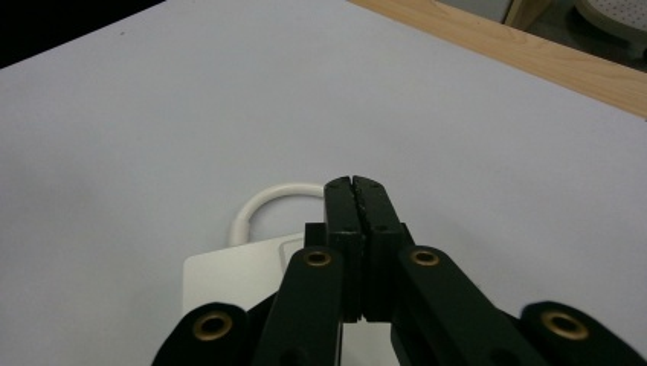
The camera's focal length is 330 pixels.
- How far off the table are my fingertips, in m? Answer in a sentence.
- The drop is 0.062m.
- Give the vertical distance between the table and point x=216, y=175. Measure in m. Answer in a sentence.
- Its height is 0.000m.
